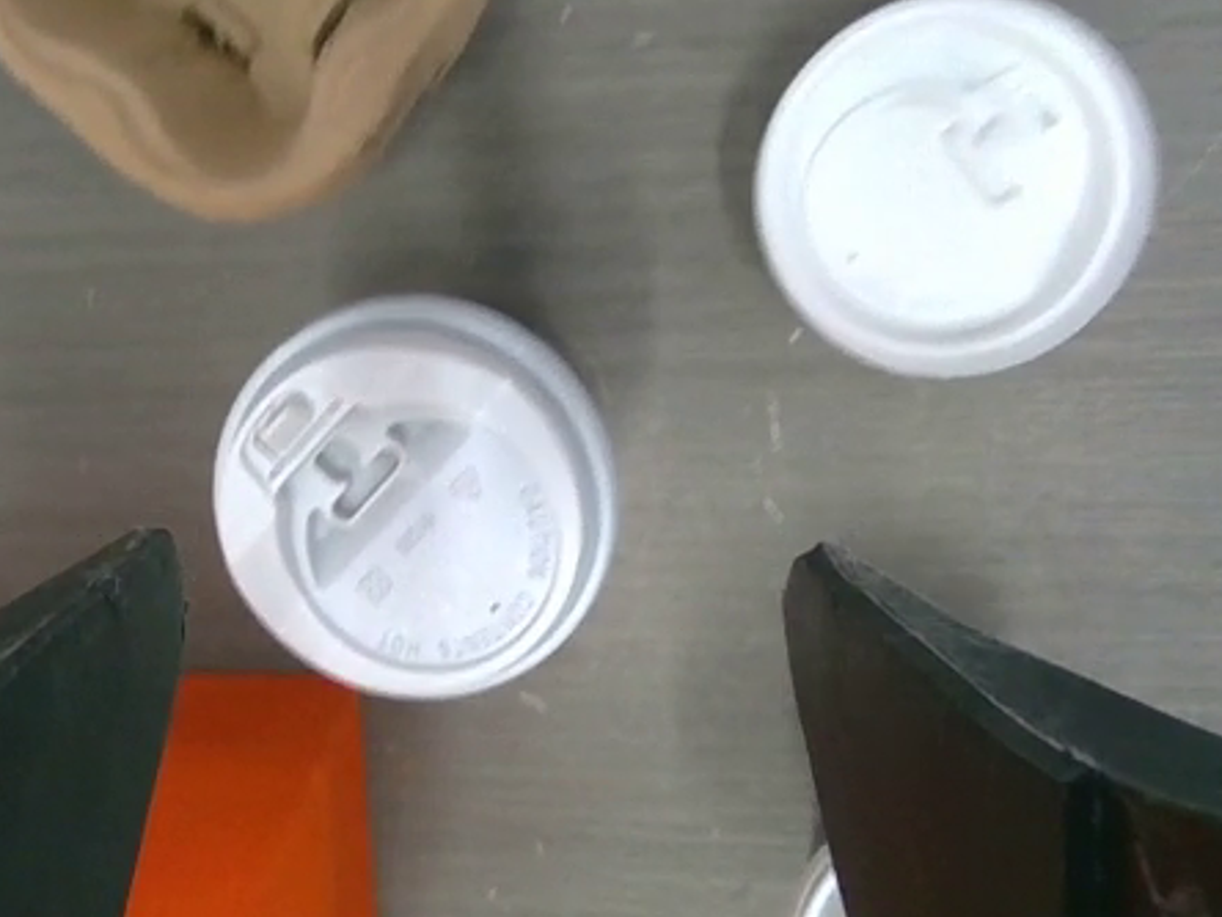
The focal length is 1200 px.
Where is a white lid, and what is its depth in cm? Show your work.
Location: (961, 169)
Edges: (758, 183), (1154, 183)
Apparent size = 1154 - 758 = 396 px
True size ~ 9.3 cm
Depth = focal length * true size / apparent size = 1200 * 9.3 / 396 = 28.2 cm
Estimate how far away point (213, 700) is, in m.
0.369
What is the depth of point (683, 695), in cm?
36.4
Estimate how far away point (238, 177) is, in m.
0.270
